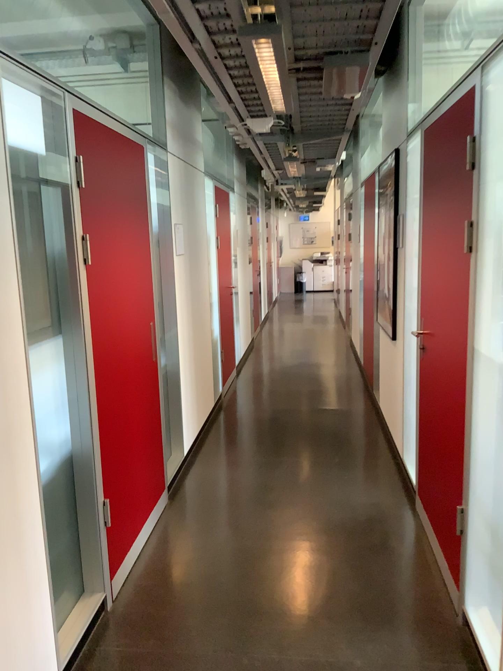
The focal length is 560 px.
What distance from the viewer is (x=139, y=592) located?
2.55 m

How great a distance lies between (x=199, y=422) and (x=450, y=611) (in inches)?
102

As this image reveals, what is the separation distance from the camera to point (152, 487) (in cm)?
311

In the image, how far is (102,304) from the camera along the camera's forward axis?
8.13ft

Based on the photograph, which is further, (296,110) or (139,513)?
(296,110)

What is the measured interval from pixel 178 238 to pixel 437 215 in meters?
1.88

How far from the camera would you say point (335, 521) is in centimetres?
312

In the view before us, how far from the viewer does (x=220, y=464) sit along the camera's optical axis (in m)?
4.02

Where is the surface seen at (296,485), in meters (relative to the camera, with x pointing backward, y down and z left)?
(-3.62, 1.02, -0.30)

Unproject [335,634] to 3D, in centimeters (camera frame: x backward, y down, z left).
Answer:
(-224, 123, -34)

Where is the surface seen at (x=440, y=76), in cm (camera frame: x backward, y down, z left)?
(-354, -160, -121)

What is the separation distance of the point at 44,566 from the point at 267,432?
290 centimetres

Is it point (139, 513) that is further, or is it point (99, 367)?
point (139, 513)

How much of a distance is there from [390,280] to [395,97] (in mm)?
1293

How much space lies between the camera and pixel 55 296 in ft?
7.23

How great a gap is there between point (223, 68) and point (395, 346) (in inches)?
89.9

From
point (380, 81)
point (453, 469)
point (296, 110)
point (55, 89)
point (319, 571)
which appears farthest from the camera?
point (380, 81)

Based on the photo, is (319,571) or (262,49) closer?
(262,49)

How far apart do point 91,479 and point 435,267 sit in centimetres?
182

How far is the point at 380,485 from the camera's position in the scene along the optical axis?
3570mm

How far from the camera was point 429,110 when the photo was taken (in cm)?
267

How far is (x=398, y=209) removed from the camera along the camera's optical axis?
3.67 m

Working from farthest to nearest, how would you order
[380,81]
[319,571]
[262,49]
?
[380,81] → [319,571] → [262,49]
